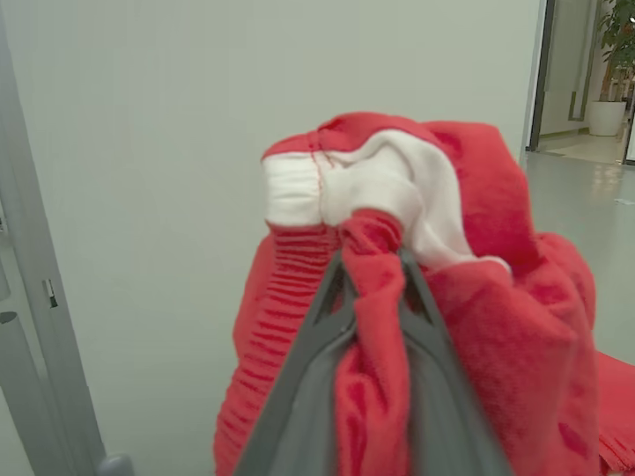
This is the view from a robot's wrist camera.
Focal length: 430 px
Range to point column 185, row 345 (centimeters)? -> Roughly 60.7 cm from the viewpoint.
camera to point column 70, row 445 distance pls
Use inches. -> I'd estimate 21.7 in.
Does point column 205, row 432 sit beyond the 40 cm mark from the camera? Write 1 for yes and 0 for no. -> 1
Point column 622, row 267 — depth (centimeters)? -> It's roughly 174.7 cm from the lens.
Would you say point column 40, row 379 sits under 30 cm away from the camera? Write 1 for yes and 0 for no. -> 0
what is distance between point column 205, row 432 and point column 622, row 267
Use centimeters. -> Around 186.8 cm, point to point.
